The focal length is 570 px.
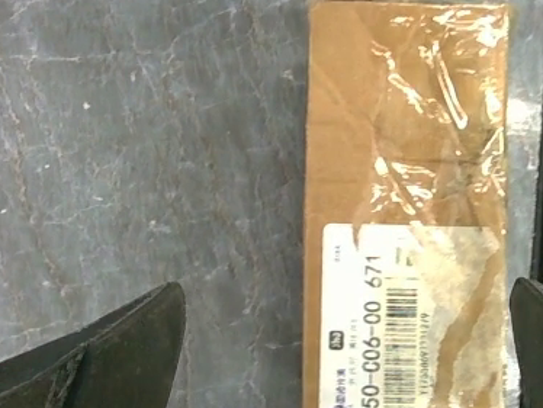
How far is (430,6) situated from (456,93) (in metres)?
0.03

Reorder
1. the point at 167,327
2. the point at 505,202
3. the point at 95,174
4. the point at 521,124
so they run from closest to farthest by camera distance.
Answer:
the point at 167,327, the point at 505,202, the point at 521,124, the point at 95,174

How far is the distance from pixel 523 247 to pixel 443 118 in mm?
102

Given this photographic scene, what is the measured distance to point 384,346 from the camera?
0.19 m

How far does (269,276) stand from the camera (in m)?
0.27

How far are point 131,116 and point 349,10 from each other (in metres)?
0.13

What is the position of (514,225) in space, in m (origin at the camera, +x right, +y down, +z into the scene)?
(0.117, 0.010, 0.261)

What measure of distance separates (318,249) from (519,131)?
131 millimetres

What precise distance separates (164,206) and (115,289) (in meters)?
0.04

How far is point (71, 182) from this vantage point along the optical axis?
0.28 metres

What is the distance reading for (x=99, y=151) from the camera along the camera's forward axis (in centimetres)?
28.4

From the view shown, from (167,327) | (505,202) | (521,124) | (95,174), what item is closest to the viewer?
(167,327)

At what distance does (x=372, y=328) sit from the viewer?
0.638 feet

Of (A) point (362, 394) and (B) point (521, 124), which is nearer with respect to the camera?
(A) point (362, 394)

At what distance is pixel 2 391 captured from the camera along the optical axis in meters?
0.08

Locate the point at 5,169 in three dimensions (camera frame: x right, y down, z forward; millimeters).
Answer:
(-124, -16, 289)

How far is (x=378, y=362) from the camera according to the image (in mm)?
193

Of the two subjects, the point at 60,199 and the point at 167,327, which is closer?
the point at 167,327

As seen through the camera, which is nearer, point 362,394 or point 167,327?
point 167,327

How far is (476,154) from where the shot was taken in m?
0.19

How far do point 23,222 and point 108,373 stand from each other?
0.20 meters

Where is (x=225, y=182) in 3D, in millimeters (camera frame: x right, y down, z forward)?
(-21, -10, 277)

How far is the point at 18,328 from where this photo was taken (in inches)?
11.19
